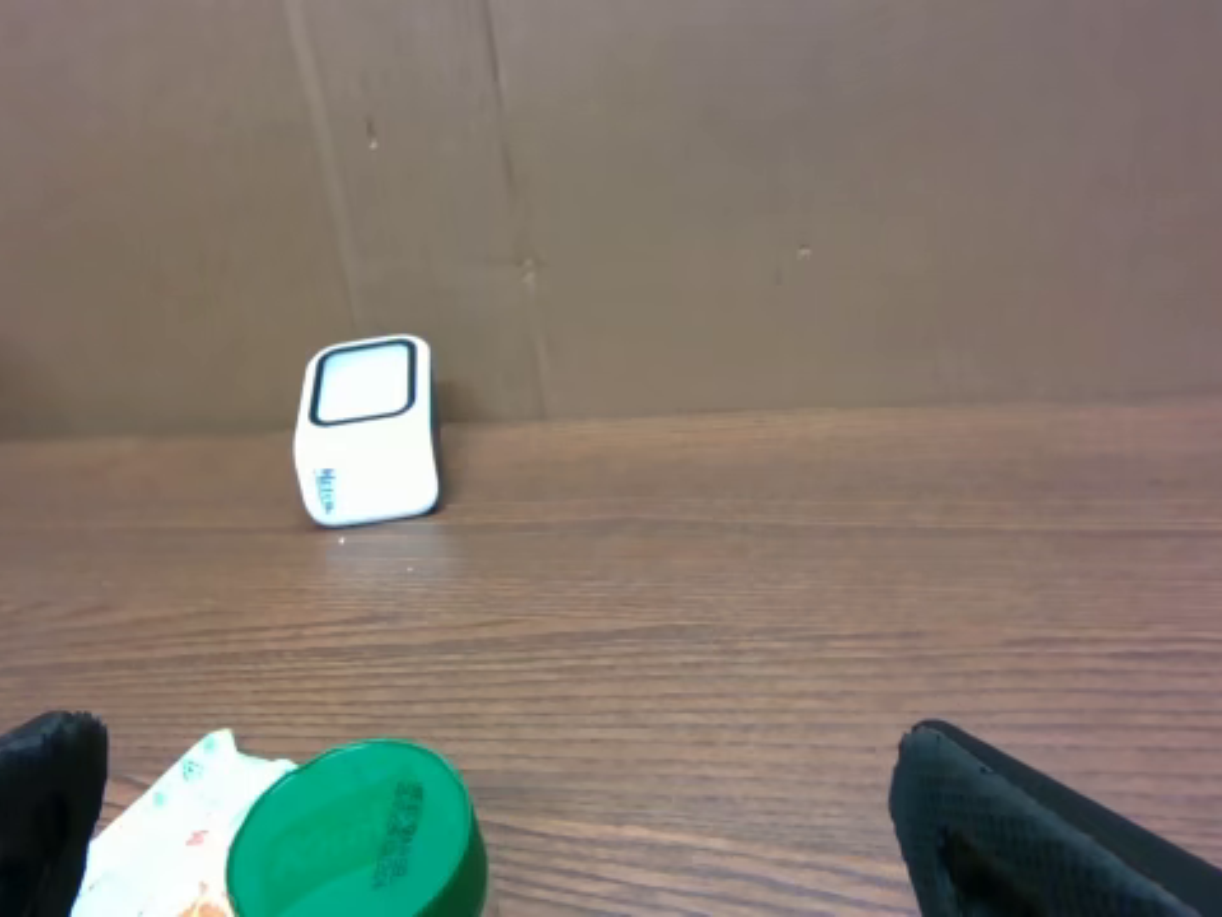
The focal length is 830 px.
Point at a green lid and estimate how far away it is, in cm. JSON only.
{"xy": [360, 836], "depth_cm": 21.4}
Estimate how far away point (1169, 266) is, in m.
0.497
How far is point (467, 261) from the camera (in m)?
0.620
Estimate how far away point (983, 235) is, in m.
0.517
